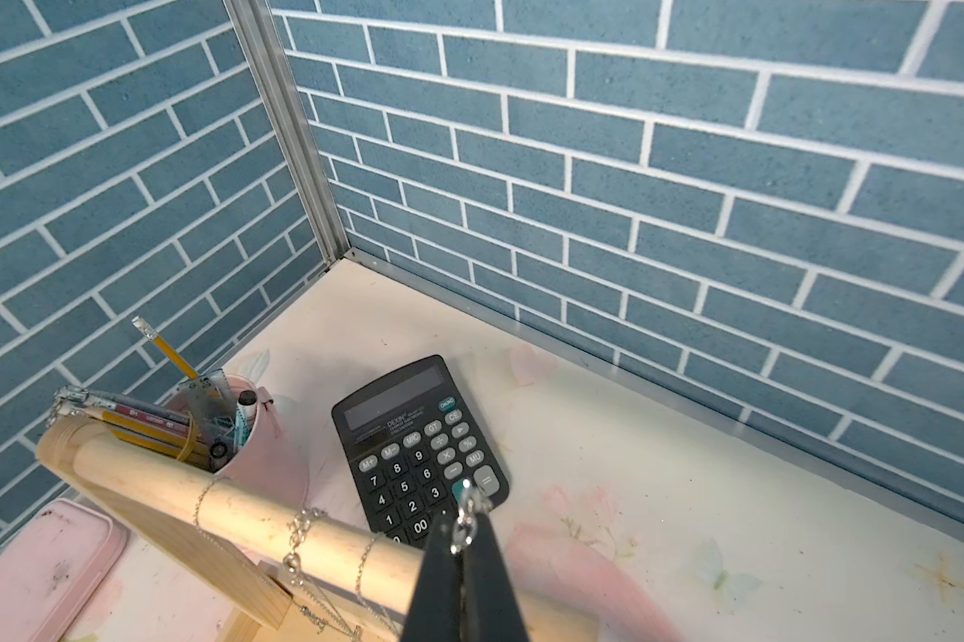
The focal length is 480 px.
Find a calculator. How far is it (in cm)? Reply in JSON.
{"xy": [412, 439], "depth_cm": 44.0}
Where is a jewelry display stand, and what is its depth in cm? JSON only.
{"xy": [197, 516], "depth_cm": 18.3}
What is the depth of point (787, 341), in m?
0.380
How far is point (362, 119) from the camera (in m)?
0.542
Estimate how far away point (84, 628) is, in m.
0.386
